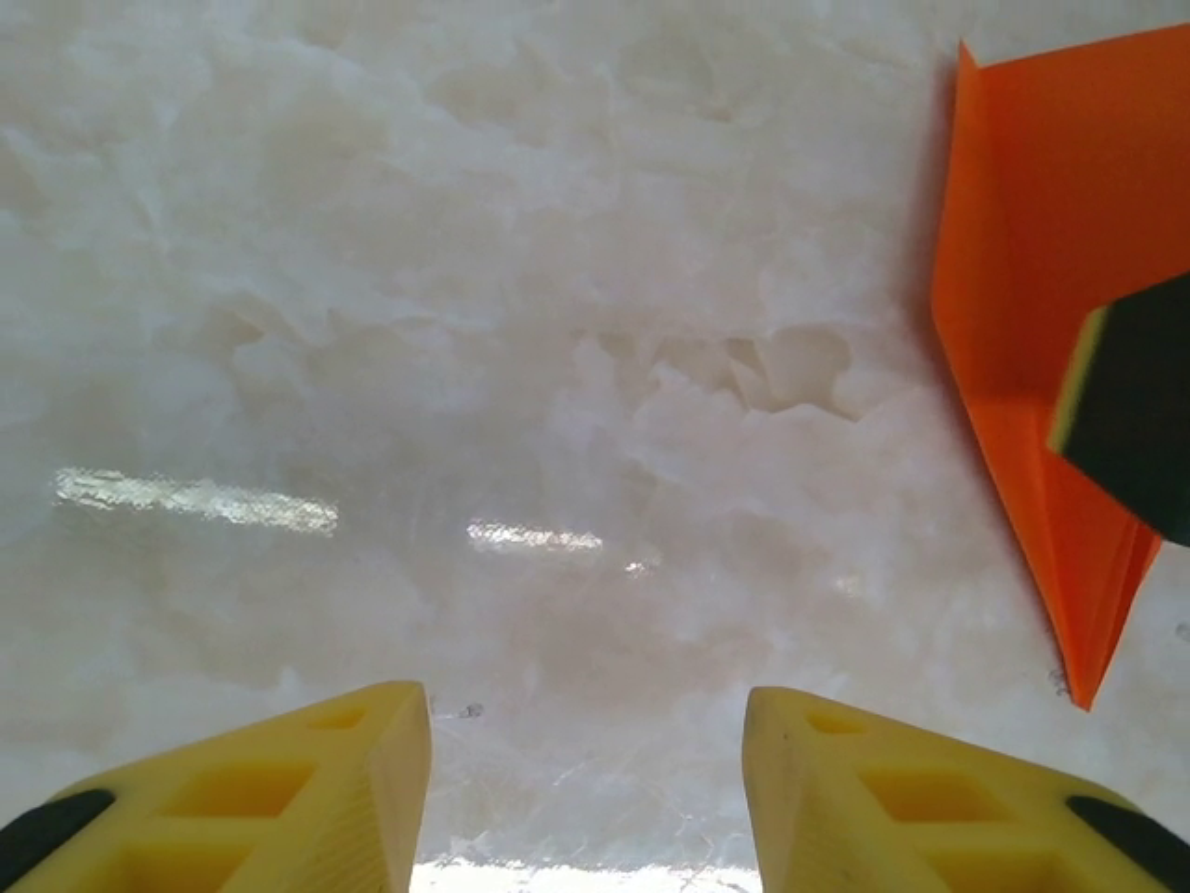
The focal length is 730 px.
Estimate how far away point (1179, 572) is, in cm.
23.5
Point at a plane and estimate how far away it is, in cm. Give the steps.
Pixel: (1032, 279)
Endpoints: (1060, 51), (1060, 657)
Size in the image = 657 - 51 = 606 px
Real size ~ 18.1 cm
Depth = focal length * real size / size in the image = 730 * 18.1 / 606 = 21.8 cm
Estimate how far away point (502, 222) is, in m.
0.191
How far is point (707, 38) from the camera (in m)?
0.210
